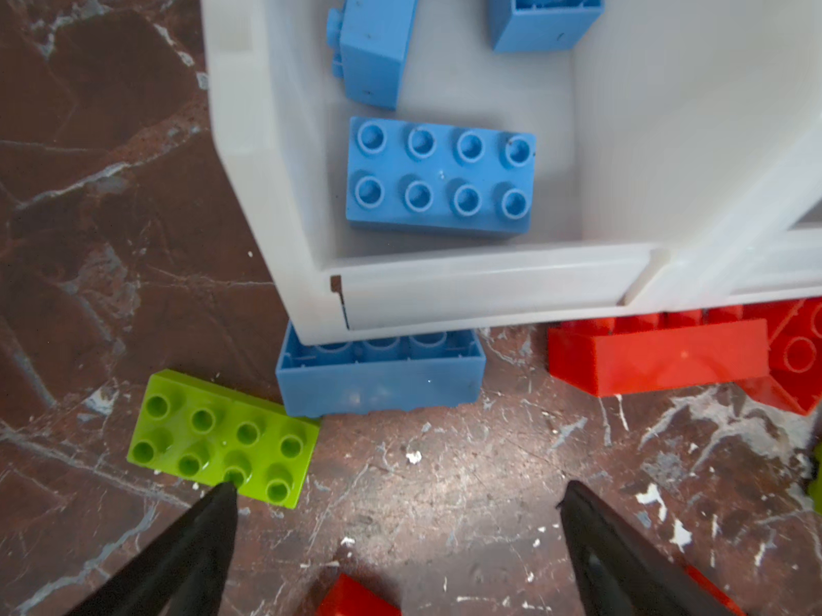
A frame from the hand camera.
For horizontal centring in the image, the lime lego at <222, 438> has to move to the right.
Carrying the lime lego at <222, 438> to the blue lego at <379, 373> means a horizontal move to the right in the frame.
